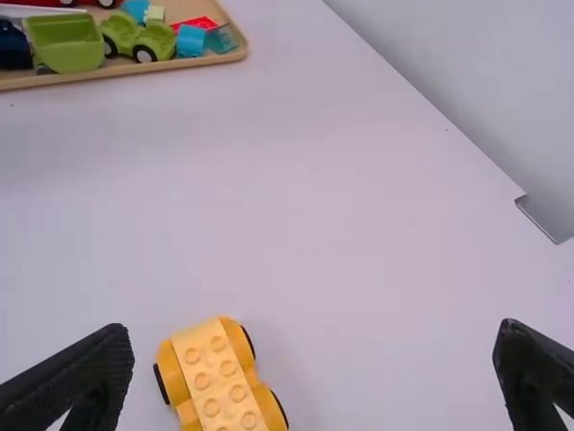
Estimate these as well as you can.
Measured from the fingertips, the paler yellow studded block is 0.156 metres away.
